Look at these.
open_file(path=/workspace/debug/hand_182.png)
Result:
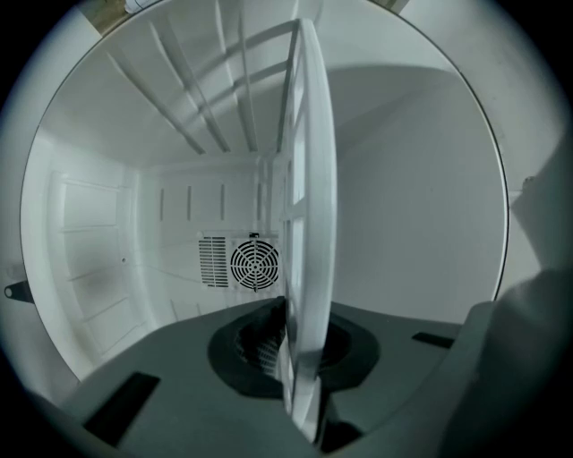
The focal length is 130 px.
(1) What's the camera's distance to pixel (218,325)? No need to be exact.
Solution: 6 centimeters
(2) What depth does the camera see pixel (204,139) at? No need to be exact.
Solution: 14 centimeters
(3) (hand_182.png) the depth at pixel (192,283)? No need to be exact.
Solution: 21 centimeters
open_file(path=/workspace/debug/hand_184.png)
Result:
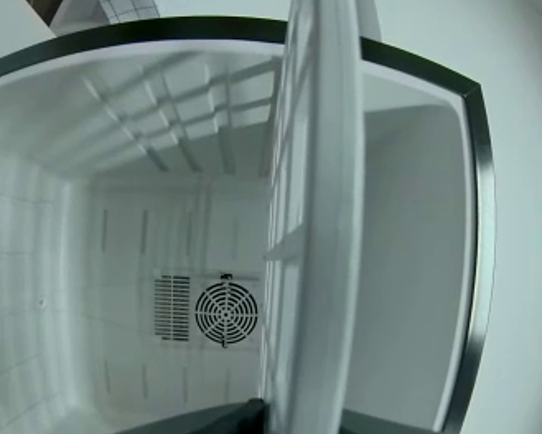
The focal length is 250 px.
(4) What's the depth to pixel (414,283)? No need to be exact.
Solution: 16 centimeters
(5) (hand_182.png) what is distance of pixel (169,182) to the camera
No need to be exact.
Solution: 19 centimeters
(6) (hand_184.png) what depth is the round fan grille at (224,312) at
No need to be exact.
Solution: 30 centimeters
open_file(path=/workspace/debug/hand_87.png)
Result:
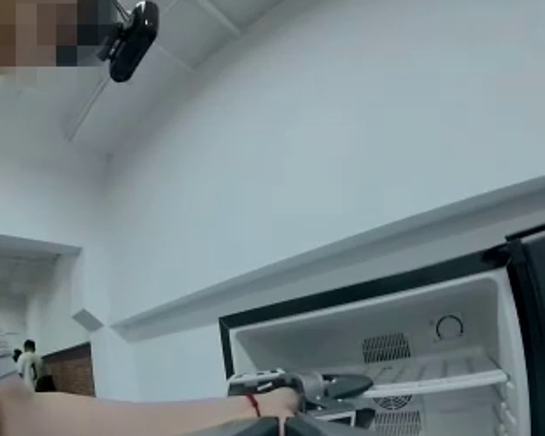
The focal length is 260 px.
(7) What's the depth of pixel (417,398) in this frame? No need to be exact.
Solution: 37 centimeters
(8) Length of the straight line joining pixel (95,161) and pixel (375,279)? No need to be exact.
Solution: 291 centimeters
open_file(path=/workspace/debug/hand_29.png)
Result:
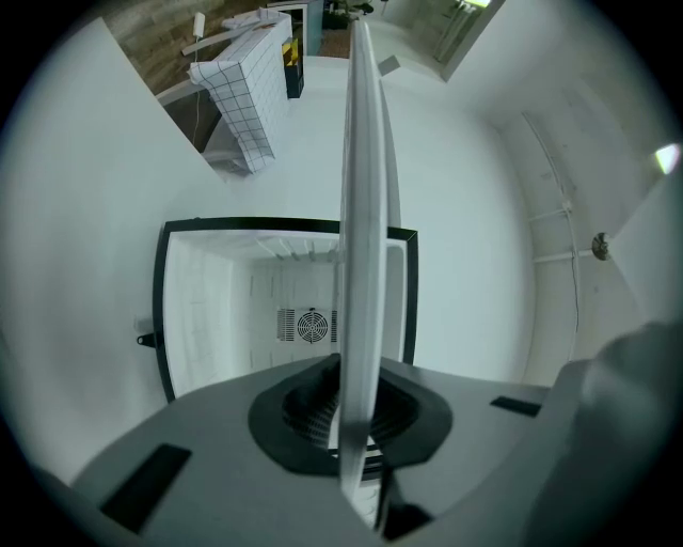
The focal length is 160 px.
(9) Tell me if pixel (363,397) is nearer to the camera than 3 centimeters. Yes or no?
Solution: no
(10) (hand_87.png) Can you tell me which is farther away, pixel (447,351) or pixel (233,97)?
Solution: pixel (233,97)
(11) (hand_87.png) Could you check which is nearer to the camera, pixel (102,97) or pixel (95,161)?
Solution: pixel (102,97)
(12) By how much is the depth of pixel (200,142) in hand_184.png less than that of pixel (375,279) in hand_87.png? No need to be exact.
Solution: 5 centimeters
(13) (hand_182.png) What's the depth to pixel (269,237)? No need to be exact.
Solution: 21 centimeters
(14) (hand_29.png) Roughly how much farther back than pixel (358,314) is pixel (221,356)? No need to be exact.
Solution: 31 centimeters
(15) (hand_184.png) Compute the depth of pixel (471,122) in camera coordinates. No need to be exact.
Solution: 15 centimeters
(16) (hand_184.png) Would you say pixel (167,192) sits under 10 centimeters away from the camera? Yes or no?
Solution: no
